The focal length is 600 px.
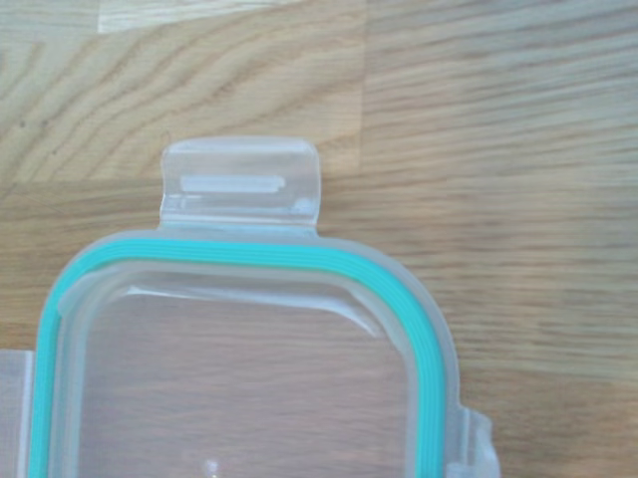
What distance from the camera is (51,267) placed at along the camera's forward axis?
8.30 inches

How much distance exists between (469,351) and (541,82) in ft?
0.23

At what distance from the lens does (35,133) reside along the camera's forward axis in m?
0.22

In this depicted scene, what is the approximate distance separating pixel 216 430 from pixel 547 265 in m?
0.10

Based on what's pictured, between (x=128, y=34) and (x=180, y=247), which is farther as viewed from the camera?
(x=128, y=34)

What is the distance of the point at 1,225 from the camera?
222mm

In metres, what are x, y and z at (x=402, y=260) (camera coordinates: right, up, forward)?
(0.020, -0.005, 0.159)

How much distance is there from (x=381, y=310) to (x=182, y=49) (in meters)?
0.10

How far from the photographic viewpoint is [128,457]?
19.0cm

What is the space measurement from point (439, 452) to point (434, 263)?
4.7 centimetres

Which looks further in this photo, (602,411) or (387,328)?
(387,328)

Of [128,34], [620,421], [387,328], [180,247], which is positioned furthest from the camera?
[128,34]

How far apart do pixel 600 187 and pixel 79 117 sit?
167 mm

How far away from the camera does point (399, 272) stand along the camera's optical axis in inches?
6.26

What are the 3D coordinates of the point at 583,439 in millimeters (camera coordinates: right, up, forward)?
(59, -46, 139)

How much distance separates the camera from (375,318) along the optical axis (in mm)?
160

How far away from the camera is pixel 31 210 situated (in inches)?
8.51

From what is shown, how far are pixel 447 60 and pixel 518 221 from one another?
0.152 feet

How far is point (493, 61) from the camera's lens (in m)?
0.15

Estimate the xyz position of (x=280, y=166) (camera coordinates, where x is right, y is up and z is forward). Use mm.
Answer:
(-14, 22, 173)

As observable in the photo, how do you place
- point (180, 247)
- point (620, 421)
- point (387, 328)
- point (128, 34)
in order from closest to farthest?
point (620, 421)
point (387, 328)
point (180, 247)
point (128, 34)

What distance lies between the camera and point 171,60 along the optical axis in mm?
194

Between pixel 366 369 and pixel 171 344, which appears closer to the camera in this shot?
pixel 366 369
